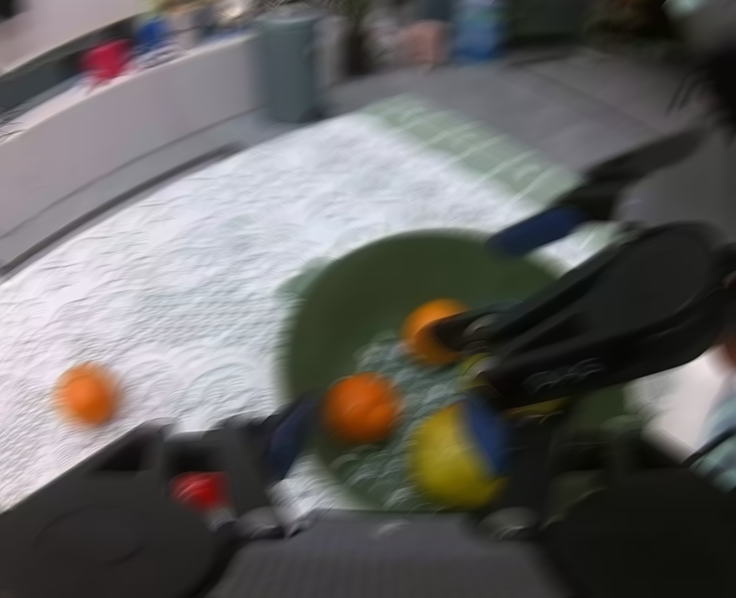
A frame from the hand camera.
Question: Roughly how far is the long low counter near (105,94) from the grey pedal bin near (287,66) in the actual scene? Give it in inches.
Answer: 24.8 inches

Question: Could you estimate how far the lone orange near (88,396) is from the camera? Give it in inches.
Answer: 9.3 inches

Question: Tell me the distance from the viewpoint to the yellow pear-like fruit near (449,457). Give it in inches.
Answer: 7.8 inches

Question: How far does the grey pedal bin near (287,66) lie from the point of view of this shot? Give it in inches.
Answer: 48.7 inches

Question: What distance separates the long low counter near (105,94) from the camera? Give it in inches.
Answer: 41.0 inches

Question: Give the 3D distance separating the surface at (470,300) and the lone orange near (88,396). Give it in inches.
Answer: 11.2 inches

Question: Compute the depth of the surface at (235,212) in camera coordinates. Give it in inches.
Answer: 16.3 inches

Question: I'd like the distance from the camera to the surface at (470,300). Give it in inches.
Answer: 11.7 inches

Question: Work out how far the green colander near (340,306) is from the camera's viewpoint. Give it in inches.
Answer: 10.2 inches

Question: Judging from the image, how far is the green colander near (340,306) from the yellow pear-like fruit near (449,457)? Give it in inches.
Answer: 4.5 inches

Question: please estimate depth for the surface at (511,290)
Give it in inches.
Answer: 10.9 inches

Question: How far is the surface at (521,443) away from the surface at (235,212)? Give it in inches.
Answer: 15.4 inches

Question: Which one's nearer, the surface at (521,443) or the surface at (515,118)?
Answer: The surface at (521,443)

